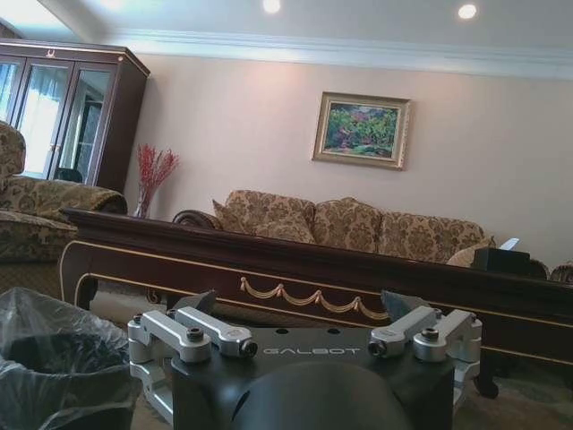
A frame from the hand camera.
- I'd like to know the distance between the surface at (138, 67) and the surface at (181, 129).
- 0.71 meters
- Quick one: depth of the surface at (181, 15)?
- 3.30 meters
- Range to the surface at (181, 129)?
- 3.44 meters
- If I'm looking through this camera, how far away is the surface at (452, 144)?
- 3.02 meters
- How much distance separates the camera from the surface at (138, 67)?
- 3.38 meters
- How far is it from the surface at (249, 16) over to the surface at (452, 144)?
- 2.14 meters
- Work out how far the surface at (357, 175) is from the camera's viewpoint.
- 3.12 meters
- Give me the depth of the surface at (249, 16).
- 3.16 meters
